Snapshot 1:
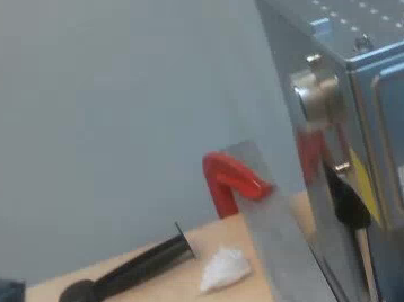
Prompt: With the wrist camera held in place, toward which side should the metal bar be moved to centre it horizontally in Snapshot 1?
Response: left

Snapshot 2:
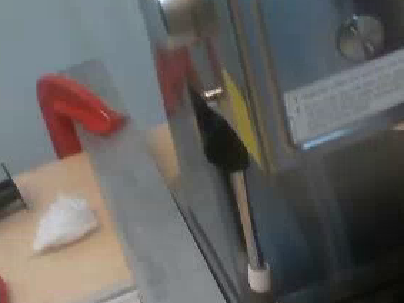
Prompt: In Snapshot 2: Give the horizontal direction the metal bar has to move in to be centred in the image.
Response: right

